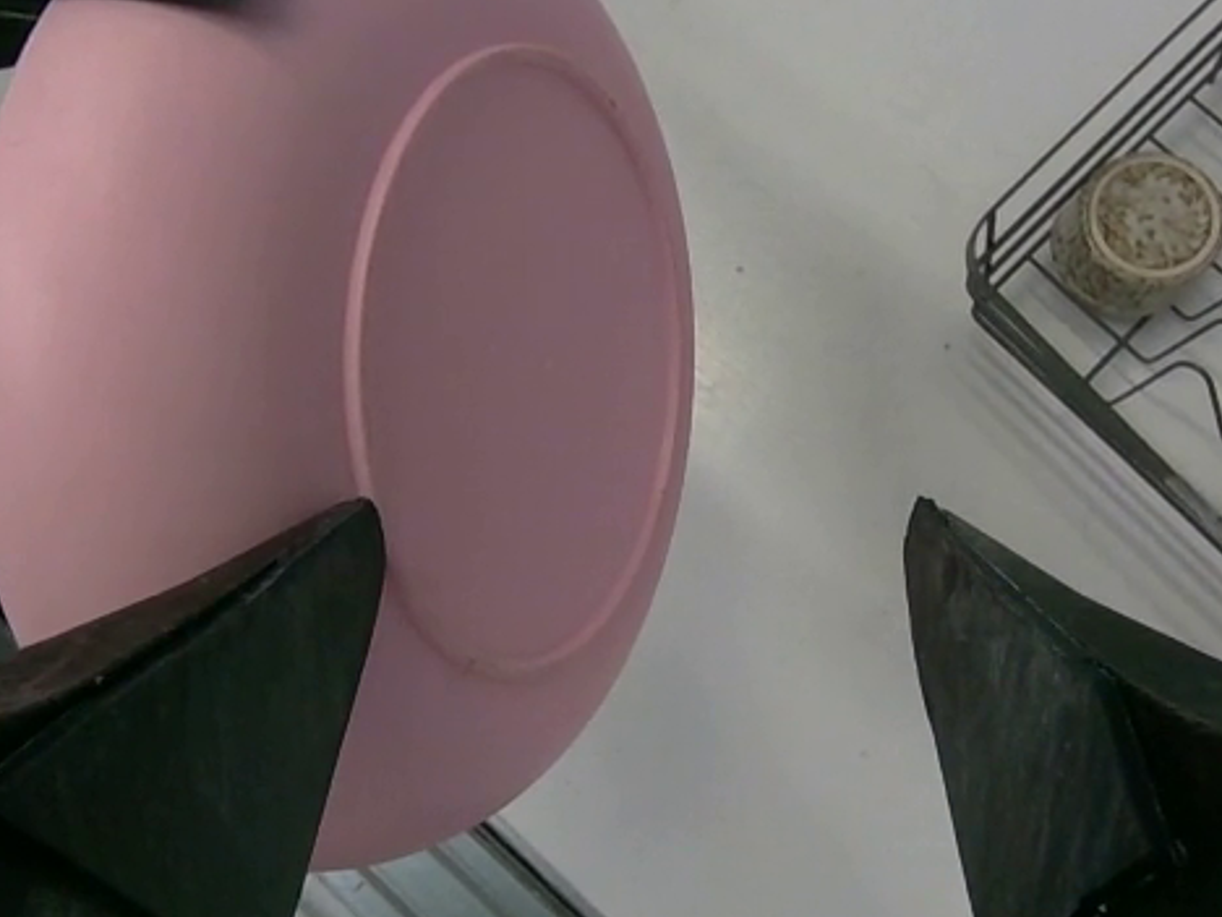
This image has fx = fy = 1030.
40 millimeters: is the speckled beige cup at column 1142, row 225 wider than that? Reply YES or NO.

YES

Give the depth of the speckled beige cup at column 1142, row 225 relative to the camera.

About 46.9 centimeters

